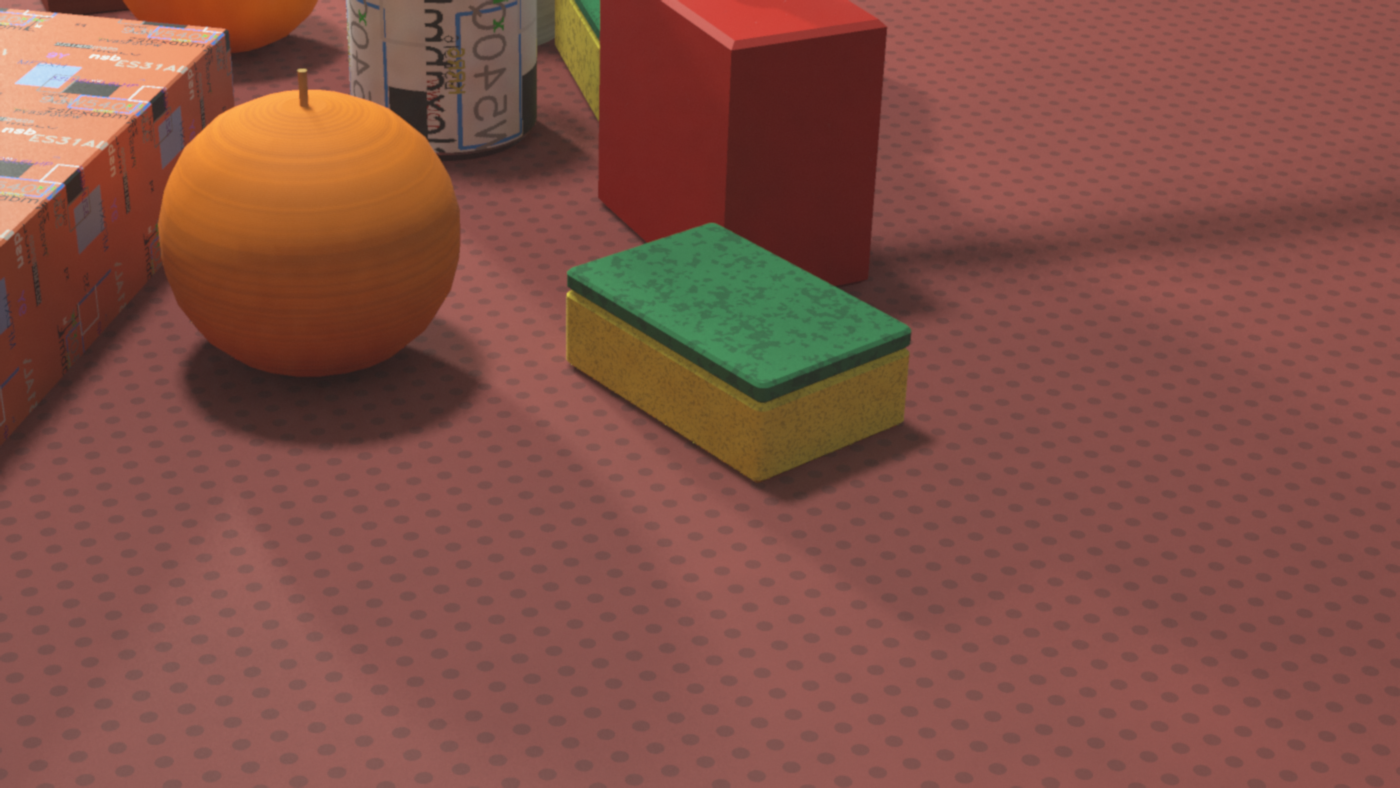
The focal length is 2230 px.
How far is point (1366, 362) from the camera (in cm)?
66.7
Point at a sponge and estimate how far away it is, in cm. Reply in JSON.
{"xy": [737, 349], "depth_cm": 59.5}
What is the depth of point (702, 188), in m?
0.674
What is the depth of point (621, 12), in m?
0.702
